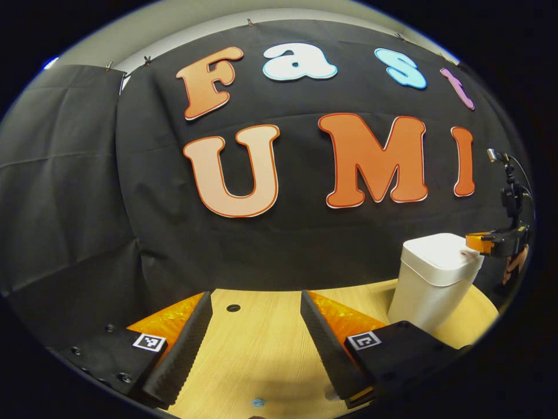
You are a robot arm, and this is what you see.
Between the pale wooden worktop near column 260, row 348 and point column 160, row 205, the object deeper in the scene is point column 160, row 205.
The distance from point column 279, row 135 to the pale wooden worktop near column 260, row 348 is 65.8cm.
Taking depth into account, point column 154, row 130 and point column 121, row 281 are 64.3cm apart.
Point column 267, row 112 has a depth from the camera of 47.3cm.
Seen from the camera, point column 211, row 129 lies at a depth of 51.3cm.
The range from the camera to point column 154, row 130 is 52.1cm.
